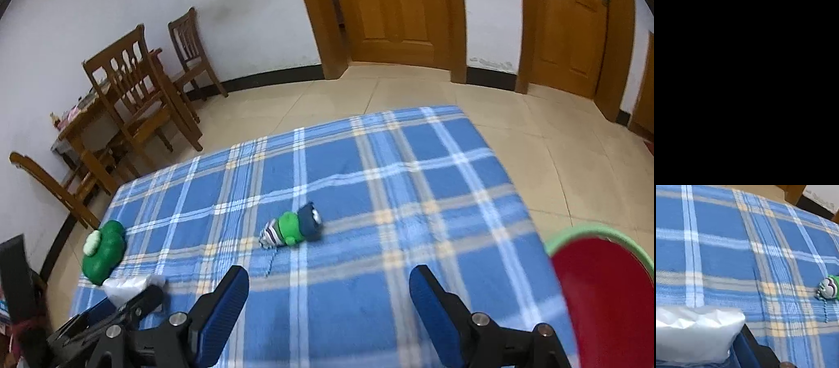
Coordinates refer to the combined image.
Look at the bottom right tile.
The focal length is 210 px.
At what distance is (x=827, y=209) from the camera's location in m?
1.66

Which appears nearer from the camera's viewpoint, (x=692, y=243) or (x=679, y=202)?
(x=692, y=243)

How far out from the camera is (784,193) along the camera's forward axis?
176.9cm

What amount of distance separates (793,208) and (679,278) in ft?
0.73

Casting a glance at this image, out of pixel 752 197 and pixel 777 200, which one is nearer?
pixel 752 197

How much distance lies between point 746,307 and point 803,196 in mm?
1688

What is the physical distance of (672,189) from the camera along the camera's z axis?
213 mm

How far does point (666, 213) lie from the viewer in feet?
0.60

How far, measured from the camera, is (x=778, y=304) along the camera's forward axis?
0.17 metres

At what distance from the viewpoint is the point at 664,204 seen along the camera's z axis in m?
0.19

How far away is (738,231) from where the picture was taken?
209 millimetres

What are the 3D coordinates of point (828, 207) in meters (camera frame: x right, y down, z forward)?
(0.745, -0.564, 1.651)

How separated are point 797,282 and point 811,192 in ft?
5.35

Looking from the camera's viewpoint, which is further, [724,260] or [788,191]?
[788,191]

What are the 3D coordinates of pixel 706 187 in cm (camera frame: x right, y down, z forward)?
(-4.6, -11.2, 24.2)

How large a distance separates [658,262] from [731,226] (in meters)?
0.09

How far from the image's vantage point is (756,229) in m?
0.23
